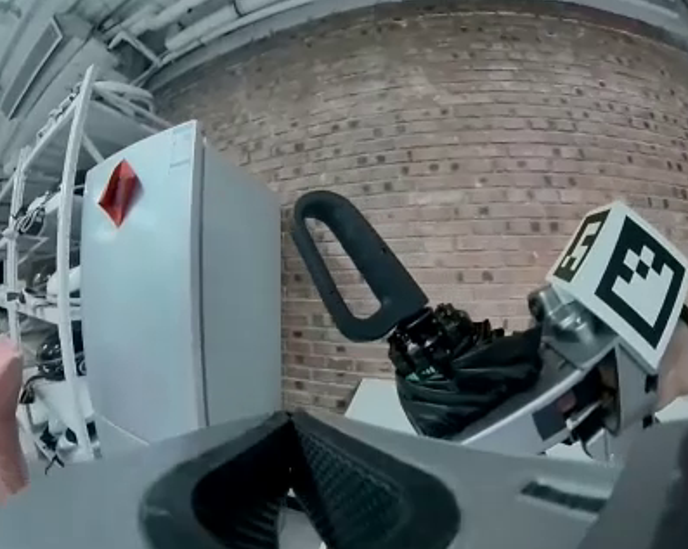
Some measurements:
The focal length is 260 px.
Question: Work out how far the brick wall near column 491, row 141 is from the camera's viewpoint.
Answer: Approximately 38.0 inches.

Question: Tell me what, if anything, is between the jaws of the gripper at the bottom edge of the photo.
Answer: Nothing seems to be held between the gripper's jaws.

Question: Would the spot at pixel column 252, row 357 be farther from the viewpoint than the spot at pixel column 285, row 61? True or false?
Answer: False.

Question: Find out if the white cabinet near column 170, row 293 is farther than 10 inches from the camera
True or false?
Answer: True.

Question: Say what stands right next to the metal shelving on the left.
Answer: A tall white cabinet or fridge stands next to the shelving.

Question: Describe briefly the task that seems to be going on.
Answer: Possibly handling a dark looped tool with robot arms, though the exact task is unclear.

